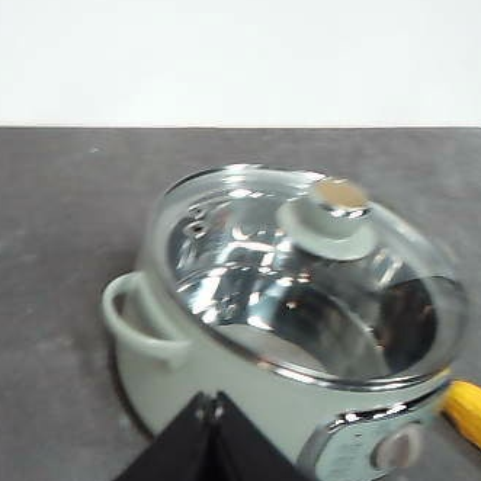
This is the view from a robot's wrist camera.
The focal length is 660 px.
Operator: Please find the distance between the pot at (214, 375) and the gripper's fingertips. A rough figure will do. Tell me briefly.
Robot: Estimated at 11 inches.
